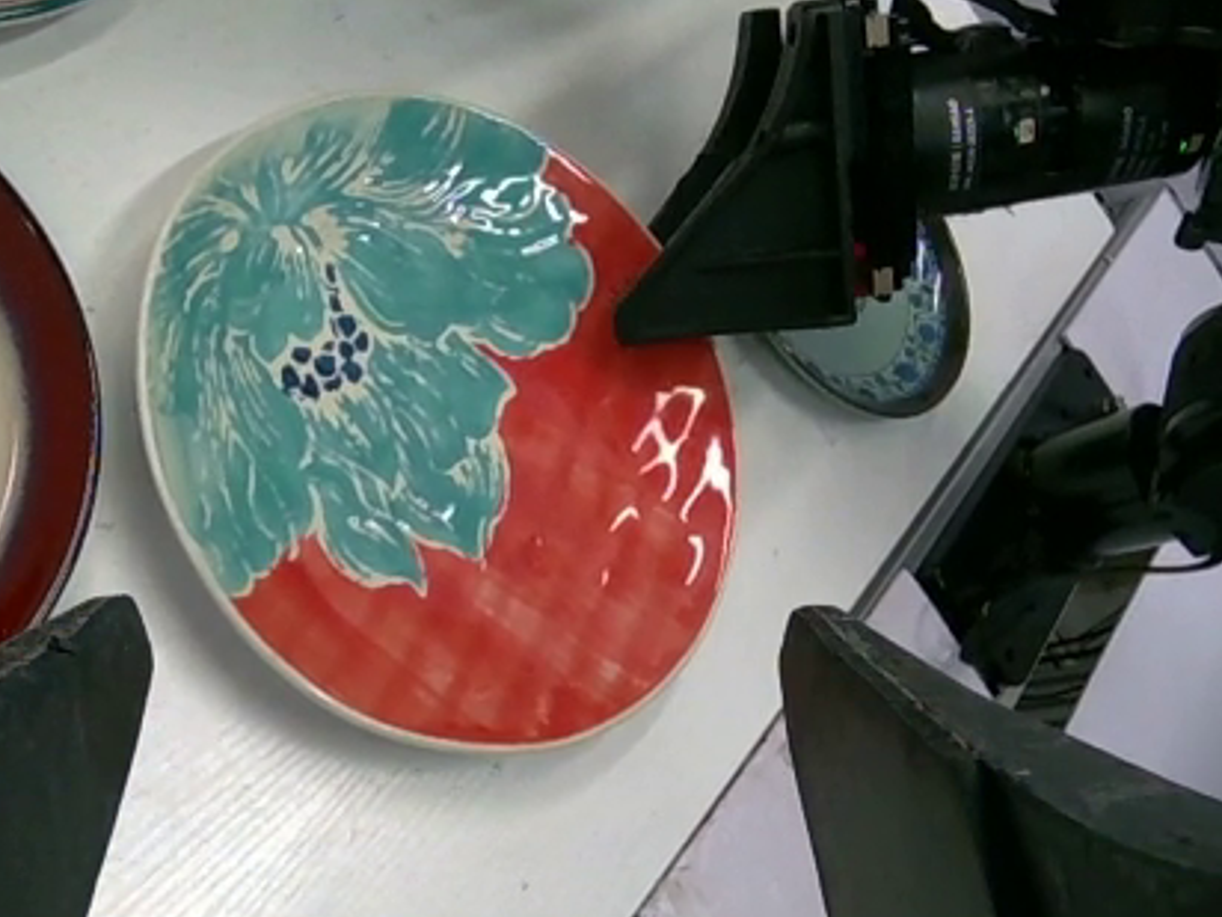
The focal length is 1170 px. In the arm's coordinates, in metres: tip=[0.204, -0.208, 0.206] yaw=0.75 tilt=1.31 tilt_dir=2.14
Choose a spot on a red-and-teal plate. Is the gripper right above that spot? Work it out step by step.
Red-and-teal plate: pixel (452, 503)
Where the gripper would land: (85, 787)
Offset right in the image ≈ 0.099 m
Offset up in the image ≈ 0.095 m
Image right, in the arm's axes = (cos(yaw), sin(yaw)) = (cos(0.75), sin(0.75)) = (0.732, 0.682)
Image up, in the arm's axes = (-sin(yaw), cos(yaw)) = (-0.682, 0.732)
Move = offset right × image right + offset up × image up = 0.099 × (0.732, 0.682) + 0.095 × (-0.682, 0.732) = (0.008, 0.137) m
Target = tip + move = (0.204, -0.208) + (0.008, 0.137) = (0.212, -0.071) m
Distance to move = √(0.008² + 0.137²) = 0.137 m
Lined up (within 0.02 m)? 0.137 ≥ 0.02, so no
